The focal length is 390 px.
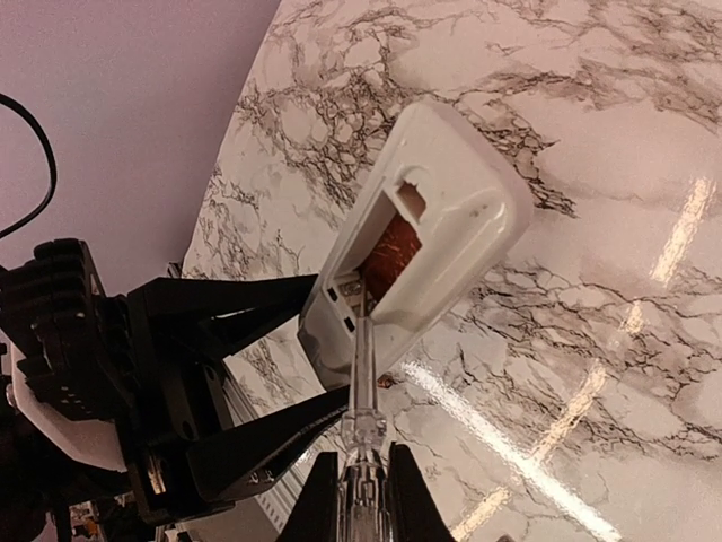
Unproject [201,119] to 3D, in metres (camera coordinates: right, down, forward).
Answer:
(-0.266, -0.263, 0.619)

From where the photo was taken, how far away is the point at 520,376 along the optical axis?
0.26 m

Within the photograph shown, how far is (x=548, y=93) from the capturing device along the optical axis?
250mm

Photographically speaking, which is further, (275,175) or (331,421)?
(275,175)

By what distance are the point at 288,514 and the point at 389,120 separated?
483 millimetres

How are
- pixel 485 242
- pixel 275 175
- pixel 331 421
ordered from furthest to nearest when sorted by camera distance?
1. pixel 275 175
2. pixel 331 421
3. pixel 485 242

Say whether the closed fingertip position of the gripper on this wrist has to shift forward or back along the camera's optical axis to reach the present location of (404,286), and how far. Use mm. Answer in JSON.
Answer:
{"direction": "forward", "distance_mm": 19}

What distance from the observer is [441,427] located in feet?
0.98

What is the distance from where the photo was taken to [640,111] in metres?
0.20

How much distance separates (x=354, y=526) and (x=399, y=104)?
1.166ft

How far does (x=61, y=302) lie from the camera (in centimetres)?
6.7

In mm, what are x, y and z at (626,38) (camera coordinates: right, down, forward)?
(202, -169, 202)

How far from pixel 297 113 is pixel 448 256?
426 millimetres

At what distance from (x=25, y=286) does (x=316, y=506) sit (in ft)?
0.26

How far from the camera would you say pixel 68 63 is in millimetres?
436

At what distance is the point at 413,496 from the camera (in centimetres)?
6.9

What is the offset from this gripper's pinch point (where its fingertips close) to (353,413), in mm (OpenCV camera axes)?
(-2, -12, 5)

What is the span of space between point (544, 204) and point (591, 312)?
0.272 ft

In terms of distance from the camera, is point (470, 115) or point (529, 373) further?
point (470, 115)

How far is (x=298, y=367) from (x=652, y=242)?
36.8 centimetres

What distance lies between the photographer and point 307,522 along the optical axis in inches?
2.42

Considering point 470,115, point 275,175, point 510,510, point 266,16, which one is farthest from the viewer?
point 266,16

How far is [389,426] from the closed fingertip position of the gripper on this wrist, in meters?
0.26

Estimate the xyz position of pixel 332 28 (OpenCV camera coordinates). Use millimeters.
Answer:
(-26, -305, 433)

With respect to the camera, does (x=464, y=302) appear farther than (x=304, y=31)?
No

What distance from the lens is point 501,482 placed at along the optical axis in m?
0.26

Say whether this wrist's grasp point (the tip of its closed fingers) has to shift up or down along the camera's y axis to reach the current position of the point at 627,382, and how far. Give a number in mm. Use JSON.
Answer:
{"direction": "down", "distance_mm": 23}
